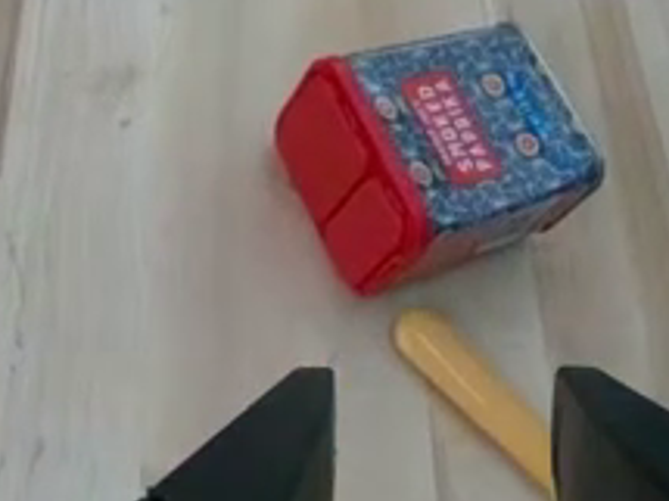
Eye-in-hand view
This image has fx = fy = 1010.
Quick one: depth of point (126, 455)? I need it in mm. Format: JSON
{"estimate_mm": 267}
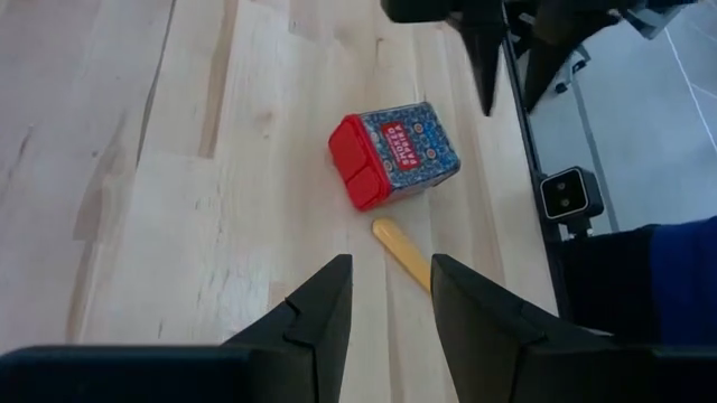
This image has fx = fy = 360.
Quick one: depth of point (157, 62)? I need it in mm. Format: JSON
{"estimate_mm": 252}
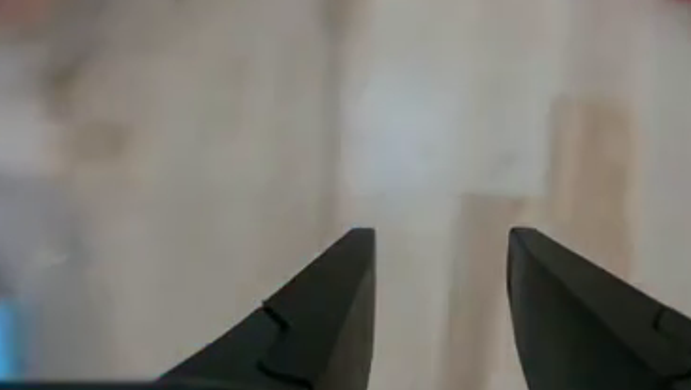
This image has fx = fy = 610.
Quick one: depth of point (23, 89)? I need it in mm. Format: JSON
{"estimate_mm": 257}
